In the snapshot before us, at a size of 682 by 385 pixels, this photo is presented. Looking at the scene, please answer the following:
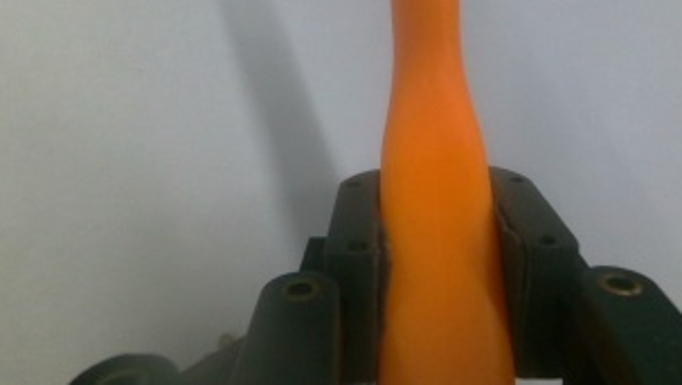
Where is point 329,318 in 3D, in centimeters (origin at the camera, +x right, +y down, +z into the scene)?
(-0.1, 1.6, 6.4)

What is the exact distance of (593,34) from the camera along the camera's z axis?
212 millimetres

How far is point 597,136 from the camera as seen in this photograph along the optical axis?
18.7 cm

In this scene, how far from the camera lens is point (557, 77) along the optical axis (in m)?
0.197

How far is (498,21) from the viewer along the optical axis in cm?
20.5

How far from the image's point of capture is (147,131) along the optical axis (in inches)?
6.13

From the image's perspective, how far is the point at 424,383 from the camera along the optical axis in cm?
7.1

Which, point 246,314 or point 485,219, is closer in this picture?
point 485,219

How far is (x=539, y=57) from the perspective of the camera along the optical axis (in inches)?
7.87

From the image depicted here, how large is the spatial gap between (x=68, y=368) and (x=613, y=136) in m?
0.199

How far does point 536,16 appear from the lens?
0.211 meters

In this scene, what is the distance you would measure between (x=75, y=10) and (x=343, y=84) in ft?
0.301

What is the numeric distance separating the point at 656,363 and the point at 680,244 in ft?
0.506

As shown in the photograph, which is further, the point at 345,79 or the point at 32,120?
the point at 345,79

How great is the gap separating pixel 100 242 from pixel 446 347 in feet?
0.346

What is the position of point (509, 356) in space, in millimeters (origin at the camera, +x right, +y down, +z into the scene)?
(26, 25, 74)

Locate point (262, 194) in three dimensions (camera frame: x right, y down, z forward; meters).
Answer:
(-0.024, 0.001, 0.153)

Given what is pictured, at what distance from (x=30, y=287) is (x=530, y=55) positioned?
0.191m

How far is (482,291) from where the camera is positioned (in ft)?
0.253

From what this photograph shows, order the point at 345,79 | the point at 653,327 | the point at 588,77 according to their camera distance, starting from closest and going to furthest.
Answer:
the point at 653,327
the point at 345,79
the point at 588,77

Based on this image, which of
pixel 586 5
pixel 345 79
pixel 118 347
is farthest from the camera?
pixel 586 5

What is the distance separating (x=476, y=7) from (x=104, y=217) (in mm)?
164

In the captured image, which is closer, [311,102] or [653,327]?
[653,327]
